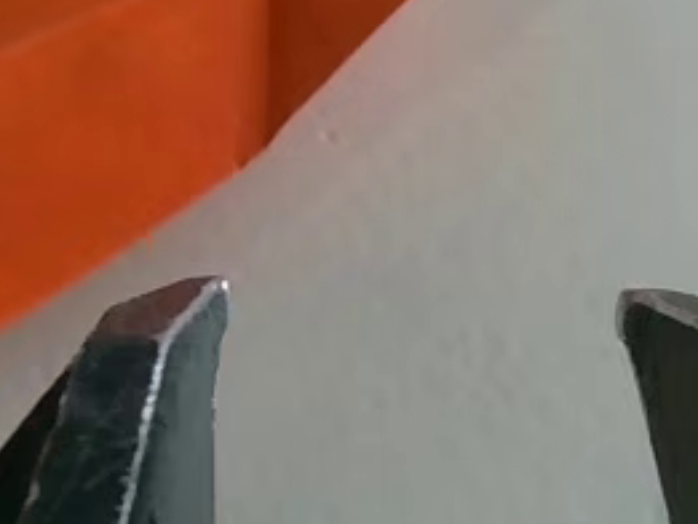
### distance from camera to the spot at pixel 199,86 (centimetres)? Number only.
16.7

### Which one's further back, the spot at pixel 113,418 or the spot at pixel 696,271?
spot at pixel 696,271

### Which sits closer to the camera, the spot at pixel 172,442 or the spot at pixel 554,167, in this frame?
spot at pixel 172,442

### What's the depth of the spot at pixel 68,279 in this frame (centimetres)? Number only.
14.9

